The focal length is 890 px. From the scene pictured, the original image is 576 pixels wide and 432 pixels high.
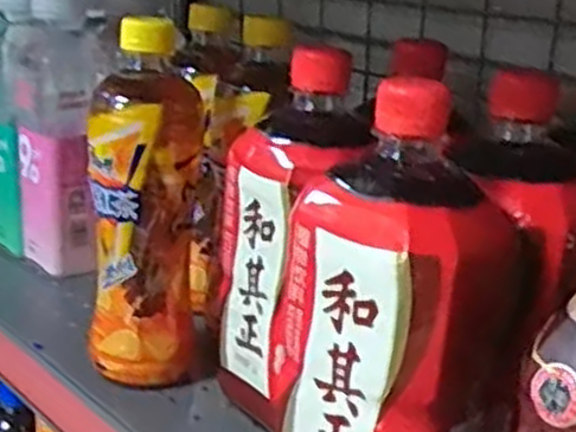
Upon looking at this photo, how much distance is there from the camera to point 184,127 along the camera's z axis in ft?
1.663

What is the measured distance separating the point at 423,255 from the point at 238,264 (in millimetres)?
161

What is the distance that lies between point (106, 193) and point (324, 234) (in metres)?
0.170

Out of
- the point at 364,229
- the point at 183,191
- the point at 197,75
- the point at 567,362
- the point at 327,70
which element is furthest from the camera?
the point at 197,75

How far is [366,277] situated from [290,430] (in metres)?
0.098

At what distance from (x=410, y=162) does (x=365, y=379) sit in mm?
94

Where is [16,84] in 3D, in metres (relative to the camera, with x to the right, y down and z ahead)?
(-0.214, -0.104, 0.698)

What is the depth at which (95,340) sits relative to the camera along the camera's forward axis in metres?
0.543

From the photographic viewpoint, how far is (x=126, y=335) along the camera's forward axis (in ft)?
1.770

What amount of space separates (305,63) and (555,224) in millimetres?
152

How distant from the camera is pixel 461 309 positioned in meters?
0.369

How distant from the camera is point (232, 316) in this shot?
50.3 centimetres

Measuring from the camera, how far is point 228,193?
0.485 metres

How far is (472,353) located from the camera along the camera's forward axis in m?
0.383

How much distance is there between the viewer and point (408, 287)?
359 mm

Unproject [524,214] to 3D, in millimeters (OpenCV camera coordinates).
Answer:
(105, 0, 405)

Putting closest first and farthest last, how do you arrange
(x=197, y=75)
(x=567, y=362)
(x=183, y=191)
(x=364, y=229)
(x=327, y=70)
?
1. (x=567, y=362)
2. (x=364, y=229)
3. (x=327, y=70)
4. (x=183, y=191)
5. (x=197, y=75)

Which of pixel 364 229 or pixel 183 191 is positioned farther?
pixel 183 191

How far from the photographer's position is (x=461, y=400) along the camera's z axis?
386 millimetres

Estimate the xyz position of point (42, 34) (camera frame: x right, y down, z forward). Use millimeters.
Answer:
(-188, -138, 680)

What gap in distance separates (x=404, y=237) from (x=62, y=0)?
1.512 ft

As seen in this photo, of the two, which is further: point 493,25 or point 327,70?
point 493,25

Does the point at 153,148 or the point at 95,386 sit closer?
the point at 153,148
